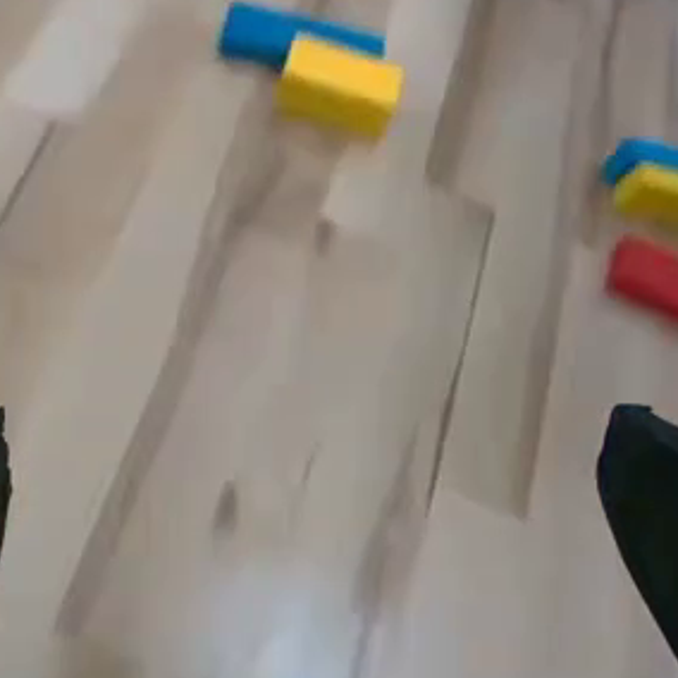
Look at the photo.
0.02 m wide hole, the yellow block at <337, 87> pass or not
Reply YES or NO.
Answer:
NO.
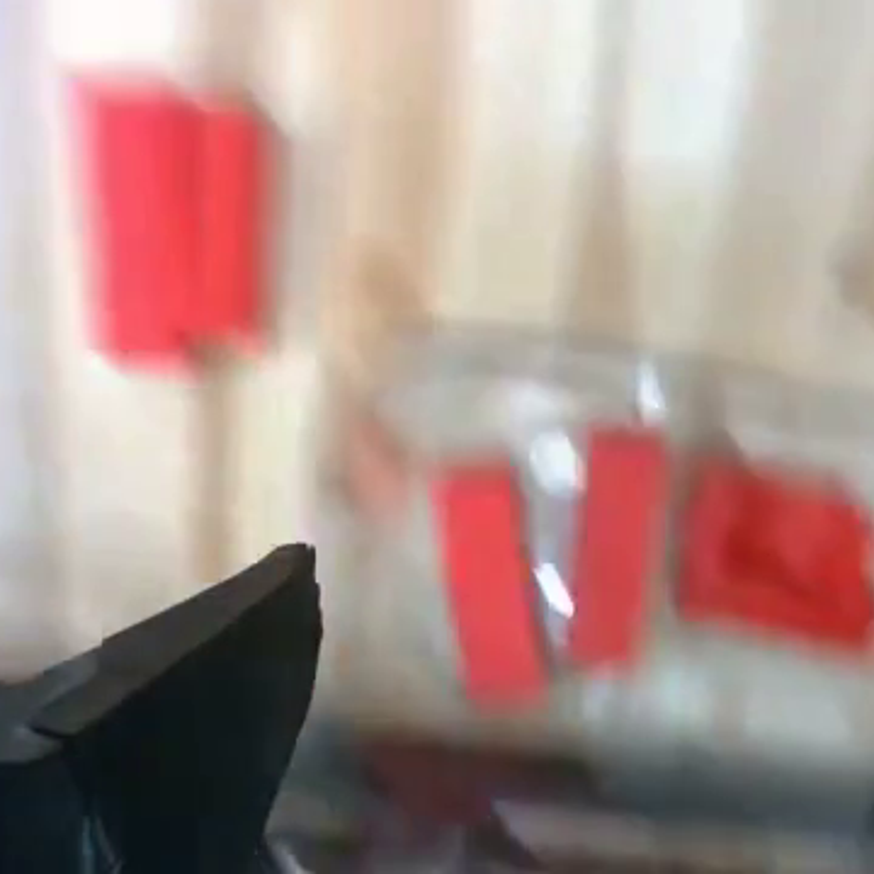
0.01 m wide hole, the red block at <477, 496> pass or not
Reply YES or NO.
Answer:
NO.
